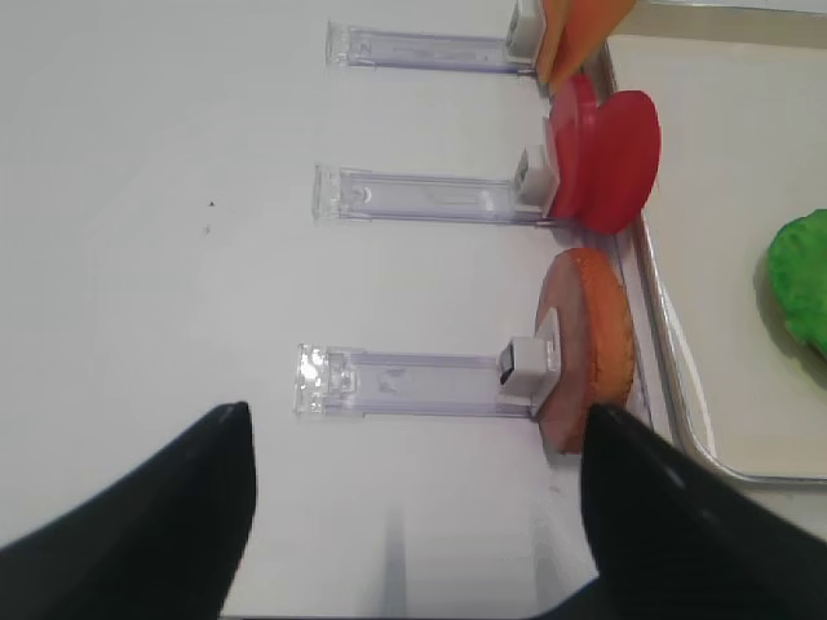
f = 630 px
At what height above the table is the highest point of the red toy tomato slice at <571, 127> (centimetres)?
8.3 cm.
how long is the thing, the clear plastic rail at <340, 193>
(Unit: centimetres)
12.9 cm.
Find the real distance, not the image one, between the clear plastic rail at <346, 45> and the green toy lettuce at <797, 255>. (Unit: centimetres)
33.1 cm.
